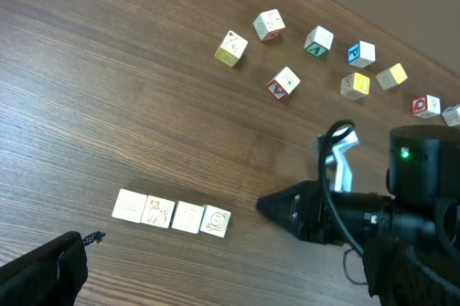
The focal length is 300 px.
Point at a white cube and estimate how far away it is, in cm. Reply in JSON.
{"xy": [456, 114], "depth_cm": 52.7}
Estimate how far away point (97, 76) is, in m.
0.354
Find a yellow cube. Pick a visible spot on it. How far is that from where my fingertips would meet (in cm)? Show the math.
Where the fingertips would meet: pixel (228, 247), depth ~ 9.5 cm
Yellow cube: pixel (355, 82), depth ~ 45.2 cm
Forward = object depth - fingertip depth = 45.2 - 9.5 = 35.7 cm
Right of the fingertips ~ 19.0 cm
Down from the fingertips ~ -12.5 cm
Distance = sqrt(forward**2 + right**2 + down**2) = sqrt(35.7**2 + 19.0**2 + (-12.5)**2) = 42.3 cm
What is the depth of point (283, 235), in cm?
39.7
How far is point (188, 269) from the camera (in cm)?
34.8
